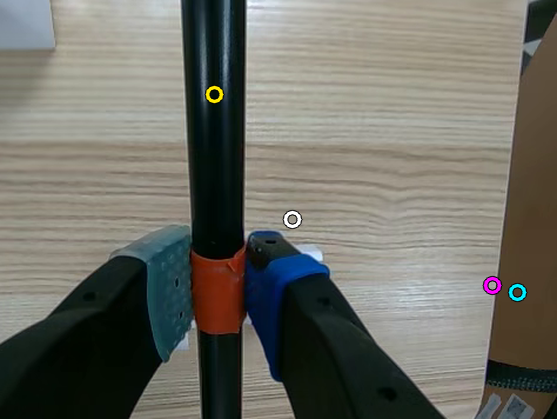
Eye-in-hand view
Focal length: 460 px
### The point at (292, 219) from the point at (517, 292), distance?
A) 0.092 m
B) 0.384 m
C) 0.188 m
B

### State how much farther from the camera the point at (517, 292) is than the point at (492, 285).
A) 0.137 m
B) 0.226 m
B

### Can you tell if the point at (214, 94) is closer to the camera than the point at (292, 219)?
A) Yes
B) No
A

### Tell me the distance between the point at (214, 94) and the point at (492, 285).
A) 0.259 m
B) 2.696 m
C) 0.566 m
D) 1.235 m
A

